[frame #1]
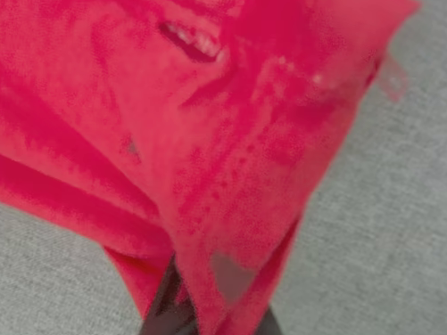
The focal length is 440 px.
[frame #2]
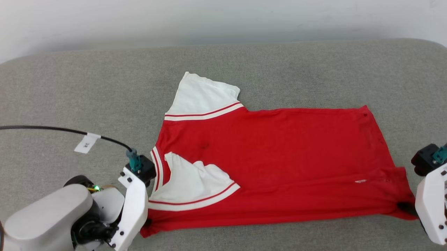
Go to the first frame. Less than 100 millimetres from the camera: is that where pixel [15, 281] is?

No.

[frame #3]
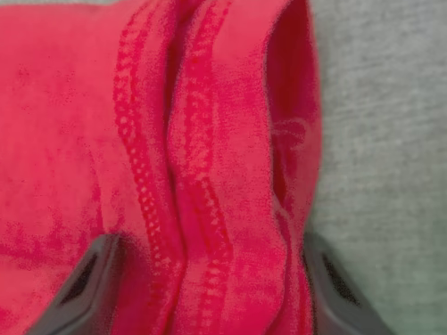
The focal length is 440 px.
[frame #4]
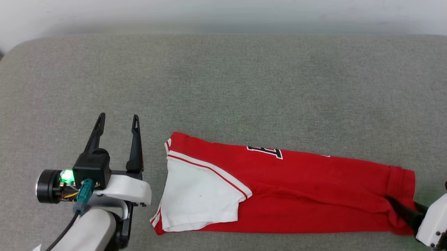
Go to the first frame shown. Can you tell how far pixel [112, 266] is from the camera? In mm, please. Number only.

144

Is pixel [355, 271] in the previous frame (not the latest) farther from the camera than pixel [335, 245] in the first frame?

No.

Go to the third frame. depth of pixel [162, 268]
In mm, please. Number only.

96

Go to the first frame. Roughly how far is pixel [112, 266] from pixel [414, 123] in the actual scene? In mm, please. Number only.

106

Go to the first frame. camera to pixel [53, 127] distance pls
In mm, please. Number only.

130

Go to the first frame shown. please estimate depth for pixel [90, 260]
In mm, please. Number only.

145

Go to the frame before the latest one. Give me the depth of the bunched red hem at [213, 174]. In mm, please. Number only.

89

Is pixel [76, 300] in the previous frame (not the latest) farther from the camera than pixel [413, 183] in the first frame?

No.

